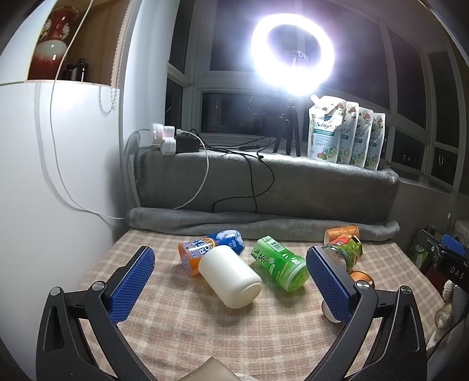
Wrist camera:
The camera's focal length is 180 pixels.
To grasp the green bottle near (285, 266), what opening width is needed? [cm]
5.4
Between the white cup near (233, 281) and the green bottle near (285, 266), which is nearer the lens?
white cup
